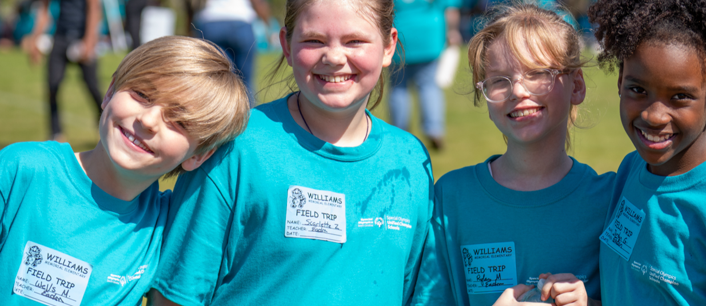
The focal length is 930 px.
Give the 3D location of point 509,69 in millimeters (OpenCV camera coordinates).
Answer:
(348, -185, 2063)

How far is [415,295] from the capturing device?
7.04ft

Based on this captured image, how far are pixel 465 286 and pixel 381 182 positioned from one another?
31 cm

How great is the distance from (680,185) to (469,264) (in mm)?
509

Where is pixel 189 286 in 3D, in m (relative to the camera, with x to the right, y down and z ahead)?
(-0.33, 0.27, 1.92)

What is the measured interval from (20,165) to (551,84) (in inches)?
45.1

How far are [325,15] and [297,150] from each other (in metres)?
0.30

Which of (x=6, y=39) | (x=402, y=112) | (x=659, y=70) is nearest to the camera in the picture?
(x=659, y=70)

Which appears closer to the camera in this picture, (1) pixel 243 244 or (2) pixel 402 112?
(1) pixel 243 244

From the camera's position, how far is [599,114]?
7.83 ft

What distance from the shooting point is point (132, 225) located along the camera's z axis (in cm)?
200

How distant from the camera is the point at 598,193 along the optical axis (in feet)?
6.71

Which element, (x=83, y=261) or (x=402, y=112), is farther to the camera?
(x=402, y=112)

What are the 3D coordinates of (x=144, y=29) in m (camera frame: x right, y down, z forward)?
(-3.51, -2.07, 15.68)

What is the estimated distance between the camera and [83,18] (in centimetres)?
777

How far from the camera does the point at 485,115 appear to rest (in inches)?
399

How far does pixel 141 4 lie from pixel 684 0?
13.0m

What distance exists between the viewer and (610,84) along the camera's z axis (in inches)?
472

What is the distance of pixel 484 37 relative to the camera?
2159 millimetres

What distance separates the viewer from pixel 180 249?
1945 millimetres

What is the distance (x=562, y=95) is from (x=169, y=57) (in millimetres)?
866

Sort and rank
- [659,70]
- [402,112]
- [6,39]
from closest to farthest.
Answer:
[659,70] → [402,112] → [6,39]

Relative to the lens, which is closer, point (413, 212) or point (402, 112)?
point (413, 212)
